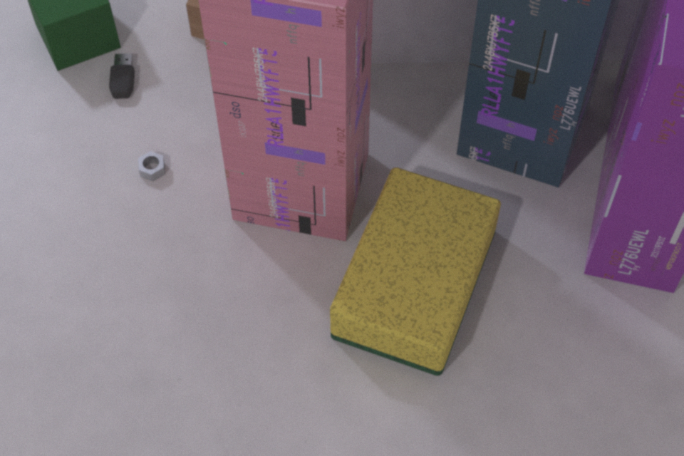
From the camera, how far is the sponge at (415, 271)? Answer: Somewhere near 68.9 centimeters.
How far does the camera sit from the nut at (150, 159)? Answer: 77.0 centimeters, roughly.
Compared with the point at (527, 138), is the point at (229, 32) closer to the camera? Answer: yes
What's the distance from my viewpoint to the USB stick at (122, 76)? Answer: About 79.8 centimeters.
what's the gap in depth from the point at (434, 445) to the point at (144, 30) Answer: Roughly 16.0 centimeters farther from the camera.
